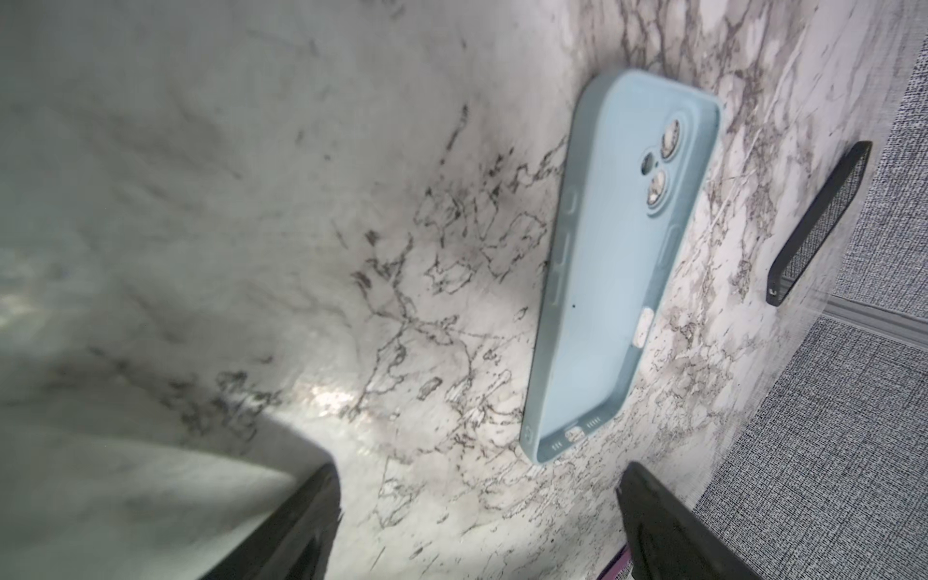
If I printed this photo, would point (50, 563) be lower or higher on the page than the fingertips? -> Point (50, 563) is lower in the photo.
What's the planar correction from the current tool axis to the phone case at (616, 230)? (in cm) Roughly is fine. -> Go 6 cm to the right and 5 cm up.
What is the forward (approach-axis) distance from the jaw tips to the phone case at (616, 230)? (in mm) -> 66 mm or so.
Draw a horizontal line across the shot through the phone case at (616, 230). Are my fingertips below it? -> Yes.
